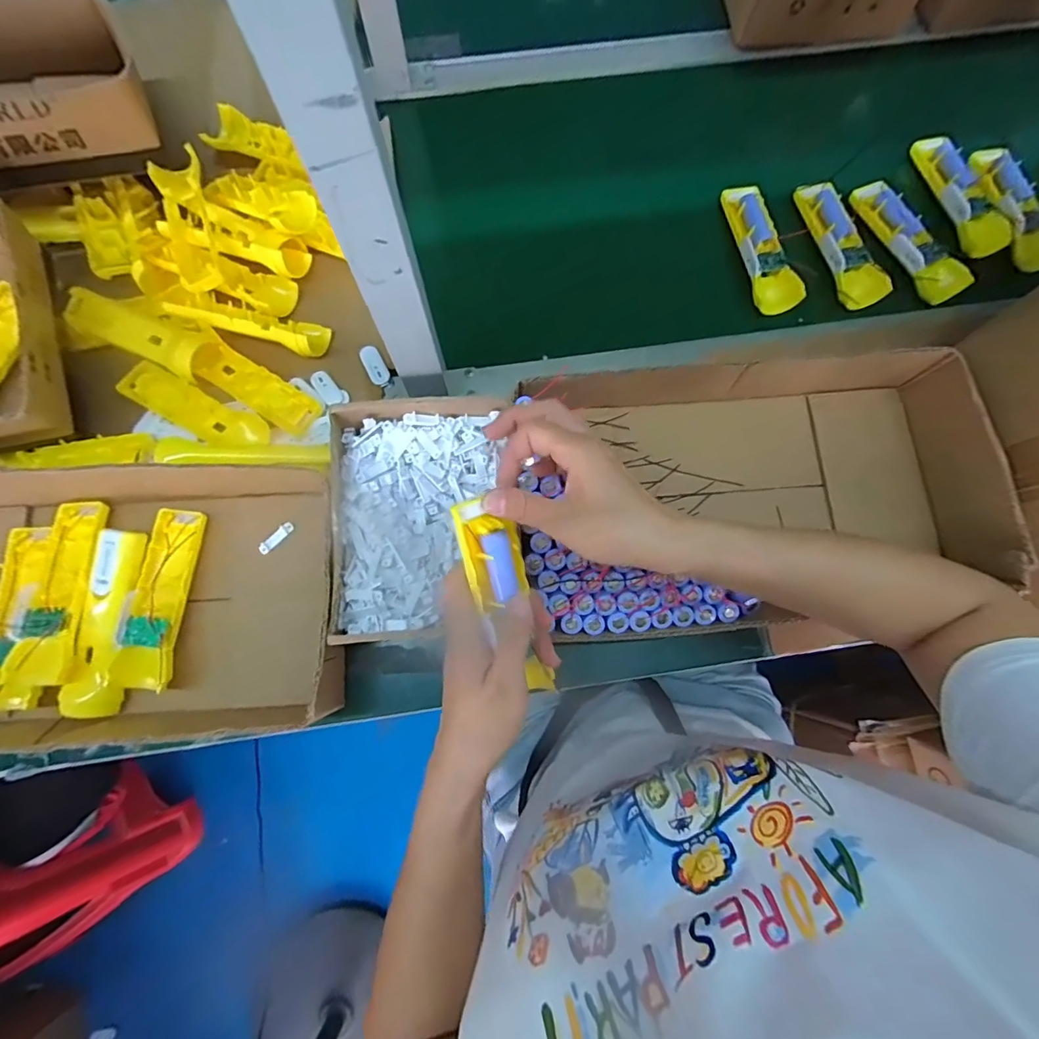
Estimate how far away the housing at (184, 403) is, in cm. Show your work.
Edge pixels: (124, 376), (265, 444)
Physical size ≈ 15.9 cm
Size in pixels = √((265 - 124)² + (444 - 376)²) = 157 px
Focal length ≈ 480 px
Distance from the camera = focal length × physical size / size in pixels = 480 × 15.9 / 157 = 48.6 cm
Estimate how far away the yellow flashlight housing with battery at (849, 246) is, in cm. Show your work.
Edge pixels: (816, 184), (872, 306)
Physical size ≈ 15.4 cm
Size in pixels = √((872 - 816)² + (306 - 184)²) = 134 px
Distance from the camera = focal length × physical size / size in pixels = 480 × 15.4 / 134 = 55.2 cm
